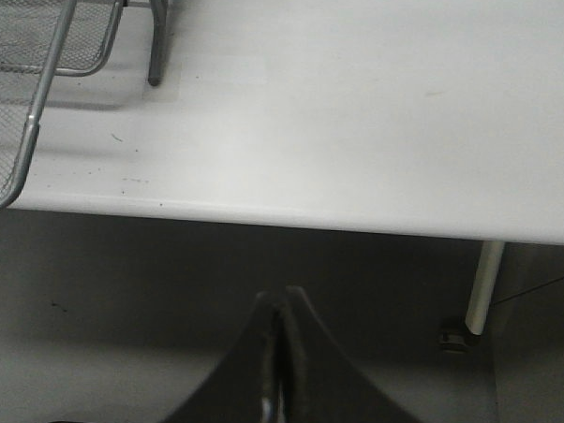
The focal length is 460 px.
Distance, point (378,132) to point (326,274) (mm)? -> I get 689 mm.
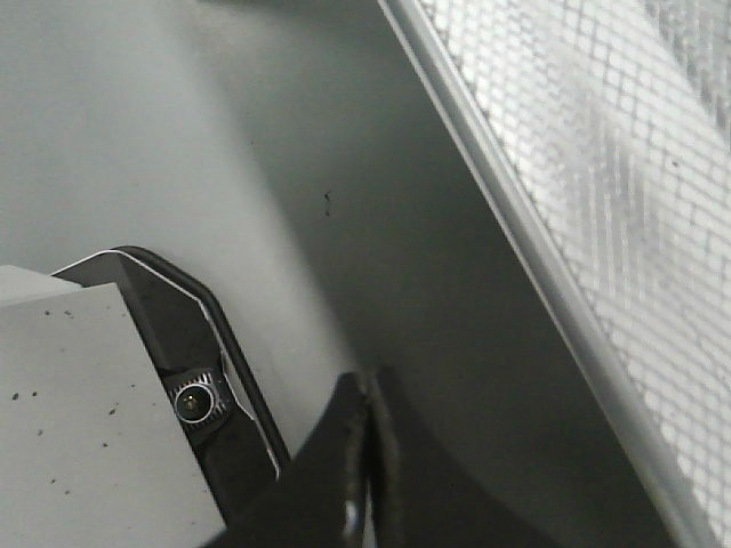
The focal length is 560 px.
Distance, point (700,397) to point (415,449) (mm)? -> I get 166 mm.
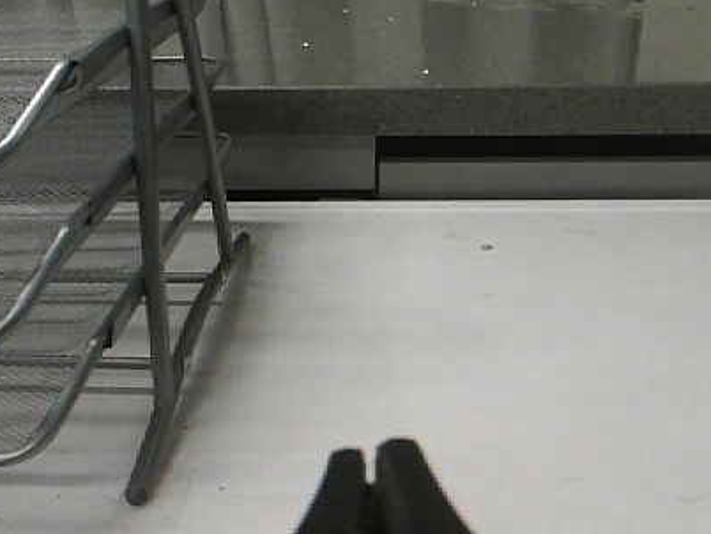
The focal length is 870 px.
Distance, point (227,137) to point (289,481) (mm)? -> I get 305 mm.
